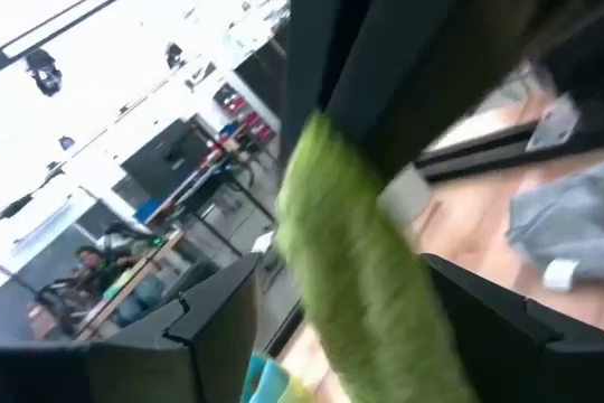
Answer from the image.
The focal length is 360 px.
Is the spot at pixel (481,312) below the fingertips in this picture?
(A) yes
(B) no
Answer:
A
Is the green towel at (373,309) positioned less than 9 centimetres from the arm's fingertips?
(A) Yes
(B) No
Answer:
A
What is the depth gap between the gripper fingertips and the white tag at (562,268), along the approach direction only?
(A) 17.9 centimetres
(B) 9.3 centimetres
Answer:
A
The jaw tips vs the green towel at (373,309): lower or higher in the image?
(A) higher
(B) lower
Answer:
A
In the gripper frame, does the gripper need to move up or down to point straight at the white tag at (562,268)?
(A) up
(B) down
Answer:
B
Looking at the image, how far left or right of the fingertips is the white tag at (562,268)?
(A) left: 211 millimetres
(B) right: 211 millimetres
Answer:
B
